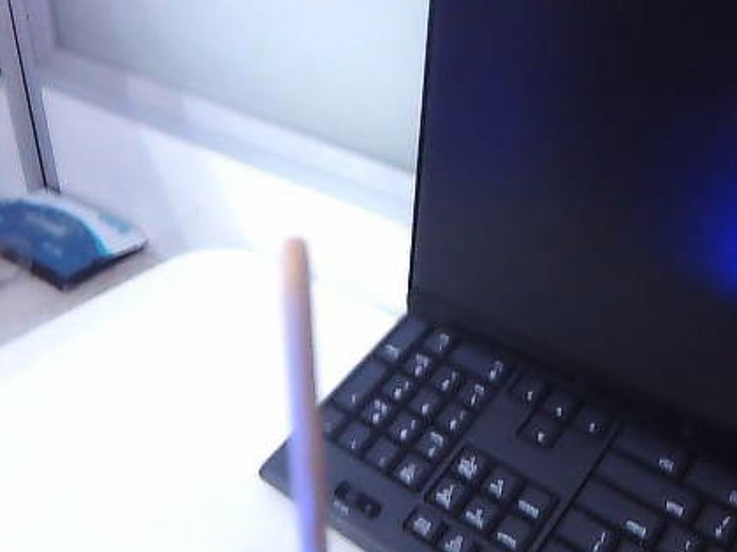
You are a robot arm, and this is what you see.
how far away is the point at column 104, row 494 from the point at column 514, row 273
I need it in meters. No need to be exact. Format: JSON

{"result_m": 0.25}

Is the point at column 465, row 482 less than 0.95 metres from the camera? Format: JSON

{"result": true}

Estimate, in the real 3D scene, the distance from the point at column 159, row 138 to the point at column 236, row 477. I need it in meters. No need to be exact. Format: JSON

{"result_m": 0.33}

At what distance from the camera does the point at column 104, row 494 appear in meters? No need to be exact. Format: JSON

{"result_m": 0.43}

